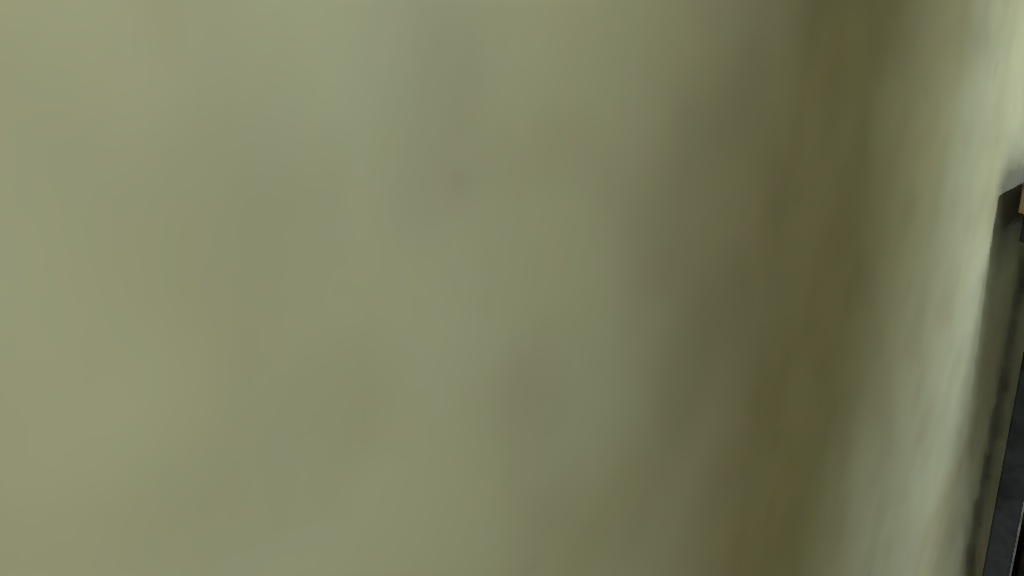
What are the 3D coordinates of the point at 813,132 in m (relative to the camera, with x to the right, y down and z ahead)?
(0.120, -0.062, 0.354)

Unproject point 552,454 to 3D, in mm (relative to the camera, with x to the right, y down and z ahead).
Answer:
(11, 46, 244)

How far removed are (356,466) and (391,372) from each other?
0.068 feet

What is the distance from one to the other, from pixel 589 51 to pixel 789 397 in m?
0.224

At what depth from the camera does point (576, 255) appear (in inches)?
9.24

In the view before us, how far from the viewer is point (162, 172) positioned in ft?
0.453

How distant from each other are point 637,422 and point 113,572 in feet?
0.563

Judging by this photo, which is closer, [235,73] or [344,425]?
[235,73]

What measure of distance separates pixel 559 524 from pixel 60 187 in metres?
0.170

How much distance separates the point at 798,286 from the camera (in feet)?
1.225

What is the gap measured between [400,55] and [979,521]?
983 millimetres

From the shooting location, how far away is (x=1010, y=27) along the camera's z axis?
61.4 centimetres

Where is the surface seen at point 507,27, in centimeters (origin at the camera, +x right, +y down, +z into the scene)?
(-0.1, -5.8, 19.6)

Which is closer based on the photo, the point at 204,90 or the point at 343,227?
the point at 204,90

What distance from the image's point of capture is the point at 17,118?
12.0cm

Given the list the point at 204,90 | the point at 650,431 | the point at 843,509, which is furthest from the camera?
the point at 843,509

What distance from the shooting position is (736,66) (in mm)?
289

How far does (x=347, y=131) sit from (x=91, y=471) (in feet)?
0.239

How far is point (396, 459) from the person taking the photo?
0.193 metres

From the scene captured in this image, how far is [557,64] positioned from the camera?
0.213 metres

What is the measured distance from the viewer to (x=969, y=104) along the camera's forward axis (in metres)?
0.559

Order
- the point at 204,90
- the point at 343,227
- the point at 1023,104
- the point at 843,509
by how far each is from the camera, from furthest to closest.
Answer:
the point at 1023,104, the point at 843,509, the point at 343,227, the point at 204,90

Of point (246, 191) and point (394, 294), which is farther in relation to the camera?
point (394, 294)
